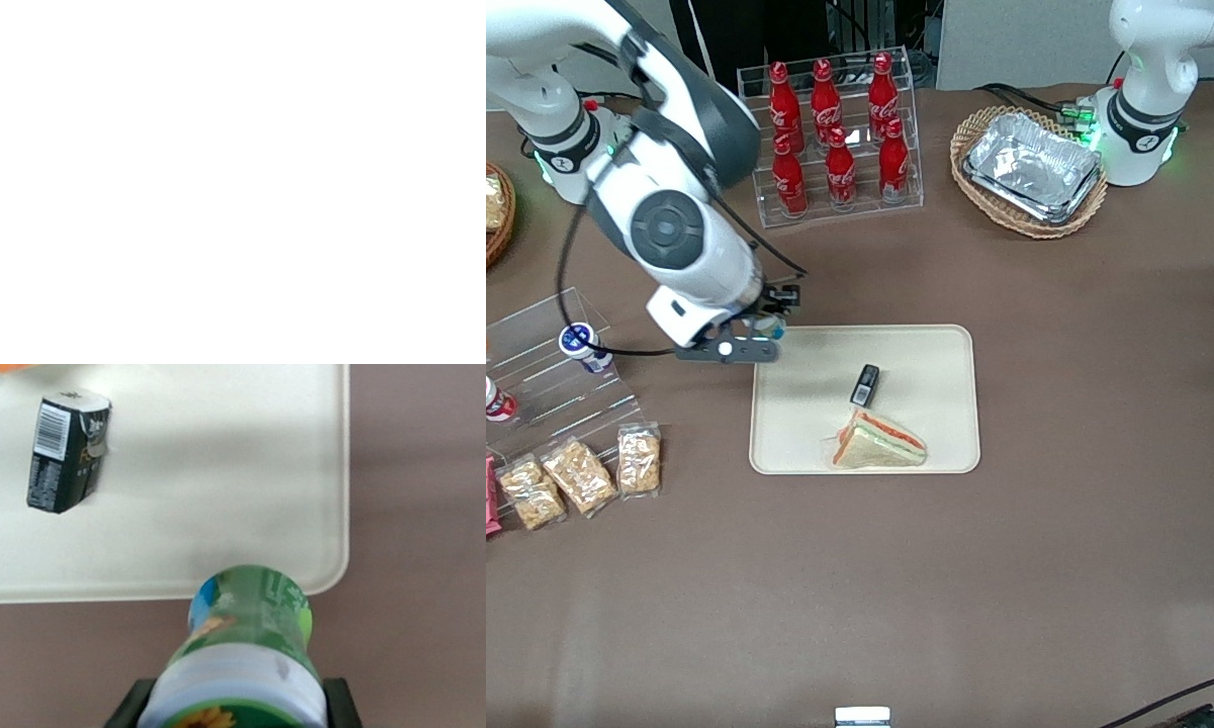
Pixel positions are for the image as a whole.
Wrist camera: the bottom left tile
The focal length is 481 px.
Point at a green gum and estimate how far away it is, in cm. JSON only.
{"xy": [239, 696], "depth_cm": 11.7}
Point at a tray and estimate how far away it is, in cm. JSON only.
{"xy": [243, 420], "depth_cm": 34.2}
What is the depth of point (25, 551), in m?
0.389
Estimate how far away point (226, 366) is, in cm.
32.9
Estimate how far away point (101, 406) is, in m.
0.326
